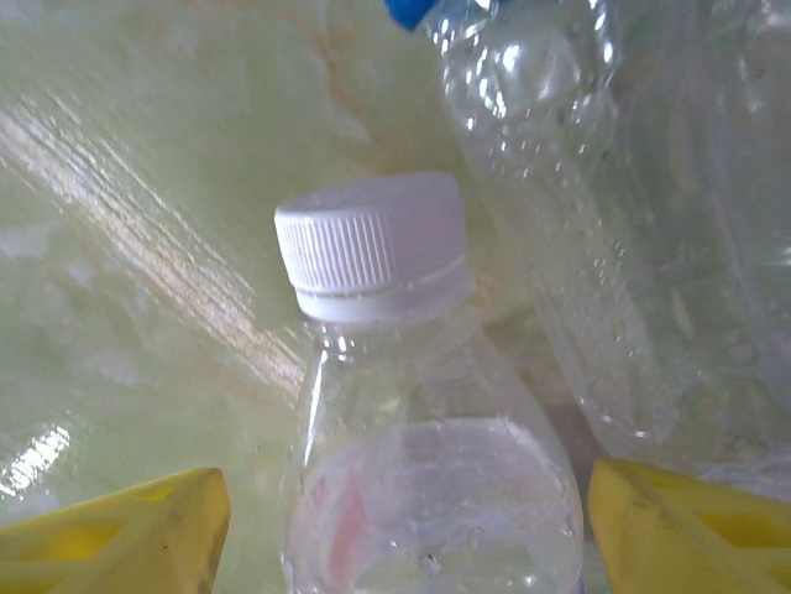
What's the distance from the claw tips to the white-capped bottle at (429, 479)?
0.2 in.
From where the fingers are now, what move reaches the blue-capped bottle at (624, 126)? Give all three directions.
Right 2.0 in, then up 2.4 in, then forward 1.8 in.
